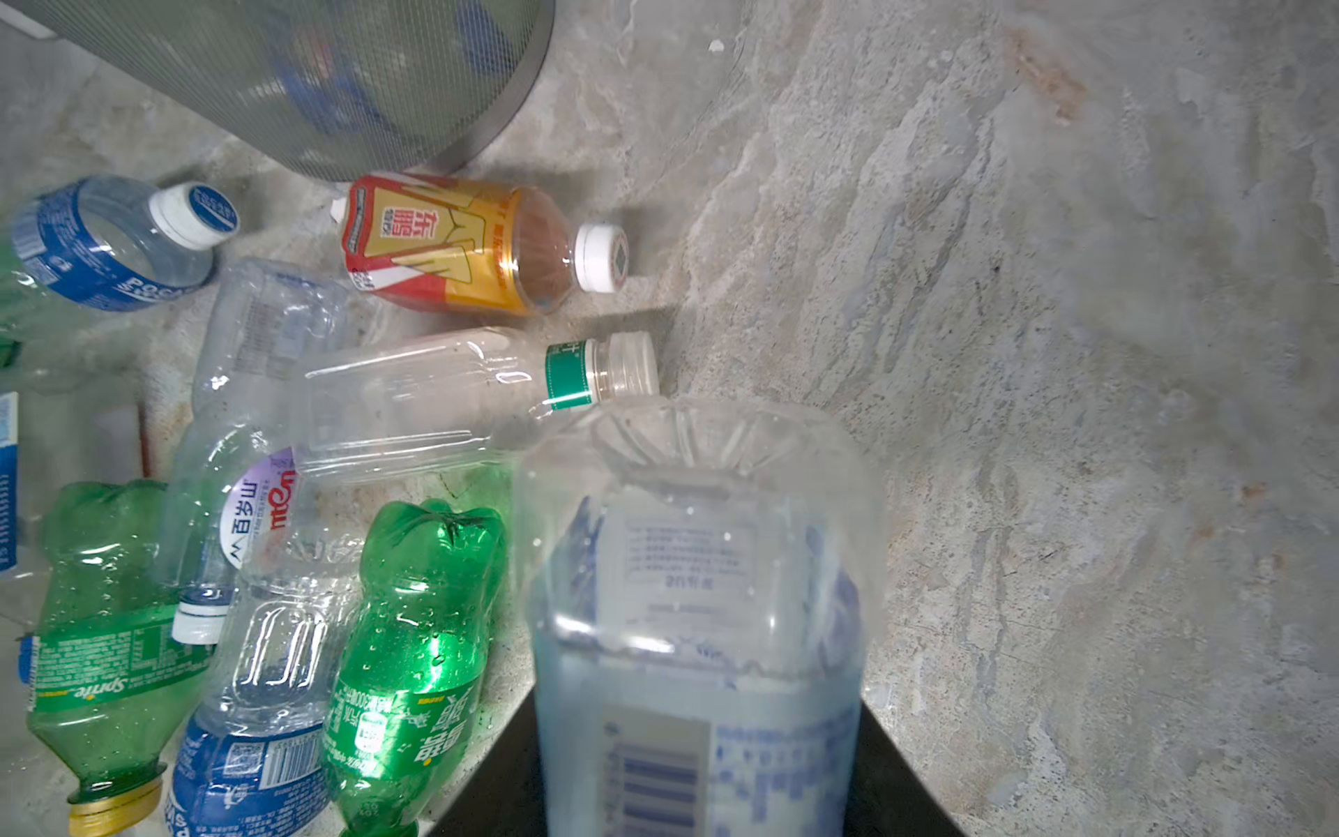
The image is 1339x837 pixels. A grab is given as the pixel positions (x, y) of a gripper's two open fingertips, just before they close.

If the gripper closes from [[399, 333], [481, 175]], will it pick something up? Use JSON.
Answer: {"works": true}

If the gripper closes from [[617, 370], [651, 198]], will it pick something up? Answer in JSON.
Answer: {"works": false, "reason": "off_balance"}

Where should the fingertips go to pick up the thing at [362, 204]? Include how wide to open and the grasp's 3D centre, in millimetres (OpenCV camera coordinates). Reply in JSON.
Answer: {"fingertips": [[488, 347], [513, 174]], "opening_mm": 87, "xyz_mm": [-95, -73, 241]}

